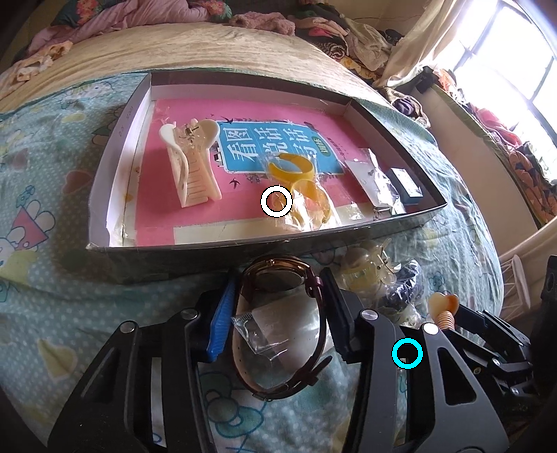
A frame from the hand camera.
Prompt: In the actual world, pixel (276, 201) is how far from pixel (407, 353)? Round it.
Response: 11 centimetres

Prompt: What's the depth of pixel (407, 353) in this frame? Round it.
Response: 6 centimetres

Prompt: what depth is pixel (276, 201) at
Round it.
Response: 14 centimetres

